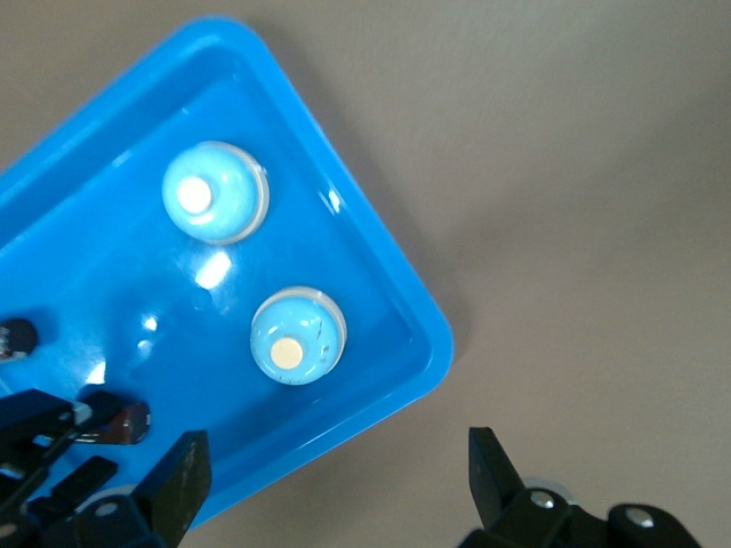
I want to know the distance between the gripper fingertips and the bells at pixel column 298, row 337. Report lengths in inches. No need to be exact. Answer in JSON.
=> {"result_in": 5}
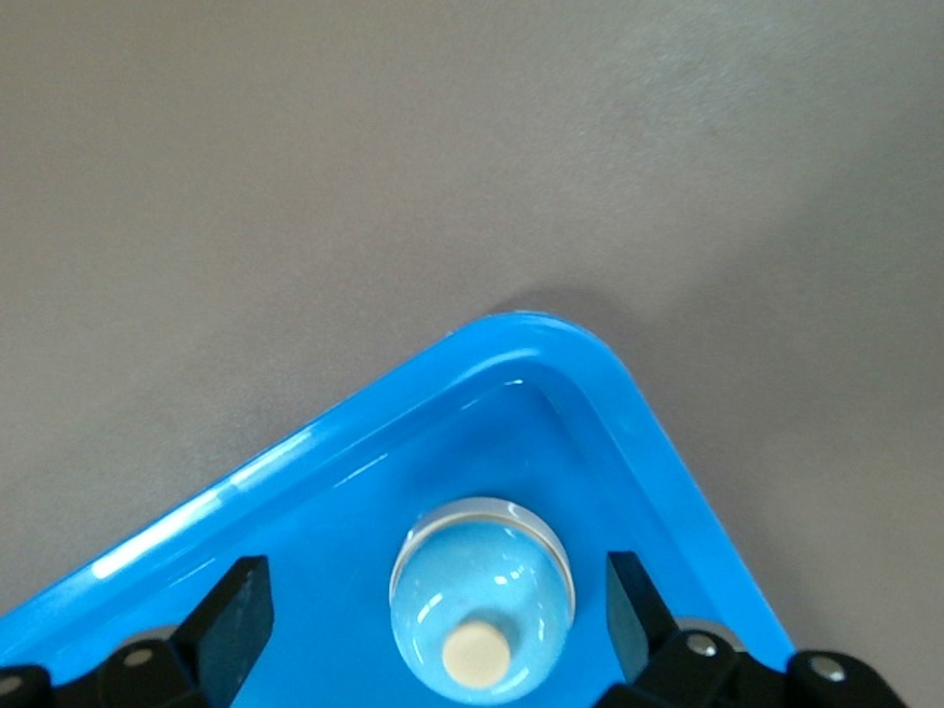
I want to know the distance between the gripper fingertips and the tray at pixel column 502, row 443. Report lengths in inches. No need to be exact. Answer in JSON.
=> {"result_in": 2}
